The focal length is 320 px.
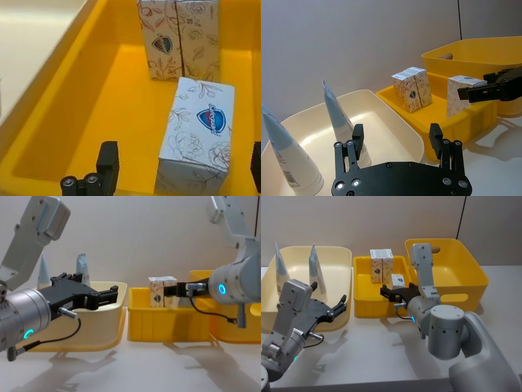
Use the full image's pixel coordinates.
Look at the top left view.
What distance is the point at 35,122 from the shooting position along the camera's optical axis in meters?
0.239

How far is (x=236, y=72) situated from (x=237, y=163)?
11.2 centimetres

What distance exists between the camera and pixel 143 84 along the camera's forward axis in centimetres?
34.7

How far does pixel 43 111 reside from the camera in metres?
0.247

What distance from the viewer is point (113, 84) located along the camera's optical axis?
1.168ft

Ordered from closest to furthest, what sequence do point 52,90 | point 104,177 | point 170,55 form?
point 104,177, point 52,90, point 170,55

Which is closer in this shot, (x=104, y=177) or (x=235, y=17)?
(x=104, y=177)

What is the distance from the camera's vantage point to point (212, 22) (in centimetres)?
27.3

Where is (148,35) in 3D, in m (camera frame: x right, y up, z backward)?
(0.017, 0.059, -0.303)

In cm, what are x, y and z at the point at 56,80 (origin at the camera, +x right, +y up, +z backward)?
(-5.9, 1.4, -26.9)

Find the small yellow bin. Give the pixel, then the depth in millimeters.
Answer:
(41, 161), 246 millimeters

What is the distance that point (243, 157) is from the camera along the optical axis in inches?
10.60

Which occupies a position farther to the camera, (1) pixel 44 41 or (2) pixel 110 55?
(1) pixel 44 41

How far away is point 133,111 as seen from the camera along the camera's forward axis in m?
0.325

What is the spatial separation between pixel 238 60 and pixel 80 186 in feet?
0.843

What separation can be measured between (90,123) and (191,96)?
157 millimetres

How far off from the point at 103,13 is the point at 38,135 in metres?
0.158

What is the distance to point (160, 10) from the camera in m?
0.280
